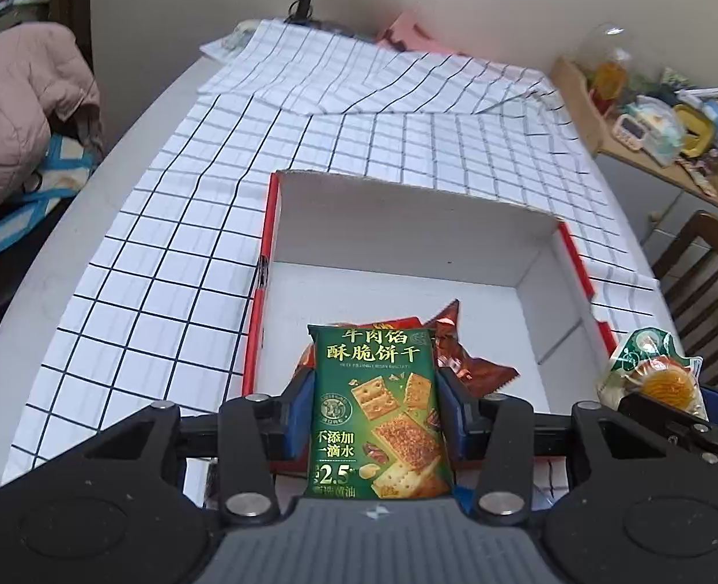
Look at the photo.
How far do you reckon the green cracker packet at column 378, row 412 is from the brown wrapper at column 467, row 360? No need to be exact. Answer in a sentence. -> The real-world distance between the green cracker packet at column 378, row 412 and the brown wrapper at column 467, row 360 is approximately 21 centimetres.
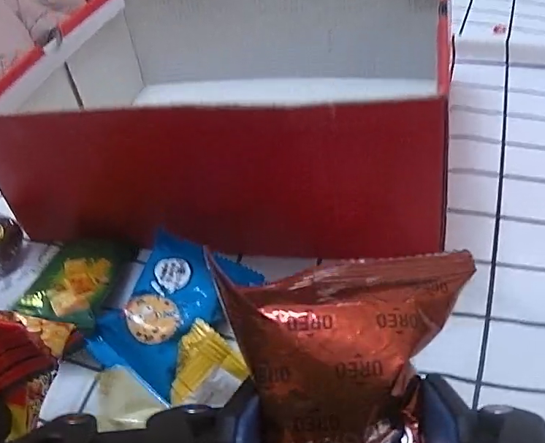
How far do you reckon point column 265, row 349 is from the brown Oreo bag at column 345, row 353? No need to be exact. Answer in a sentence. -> The real-world distance between point column 265, row 349 and the brown Oreo bag at column 345, row 353 is approximately 2 centimetres.
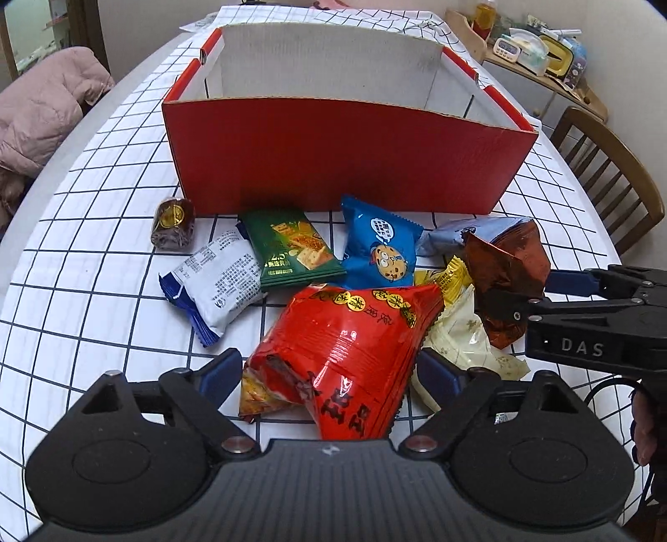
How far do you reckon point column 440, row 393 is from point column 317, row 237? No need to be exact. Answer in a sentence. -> The real-world distance between point column 440, row 393 and point column 317, row 237 is approximately 14 centimetres.
